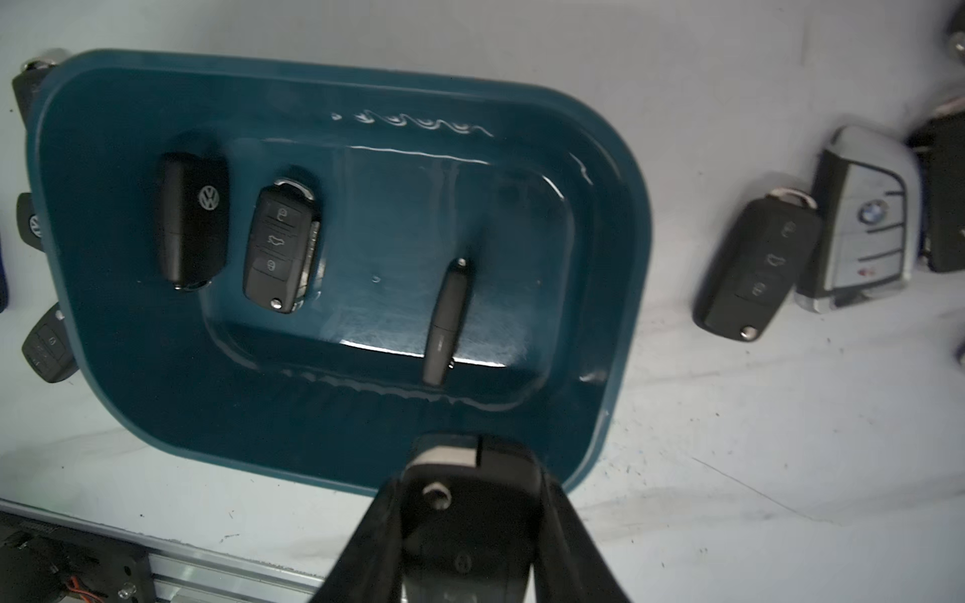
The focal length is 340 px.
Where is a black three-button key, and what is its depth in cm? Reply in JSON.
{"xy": [282, 245], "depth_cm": 17.4}
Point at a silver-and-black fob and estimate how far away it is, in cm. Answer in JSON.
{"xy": [862, 219], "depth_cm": 15.1}
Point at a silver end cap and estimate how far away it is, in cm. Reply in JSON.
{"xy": [449, 458], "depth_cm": 7.4}
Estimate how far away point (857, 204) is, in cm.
15.0
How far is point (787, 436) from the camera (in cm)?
19.5
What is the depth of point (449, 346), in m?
0.165
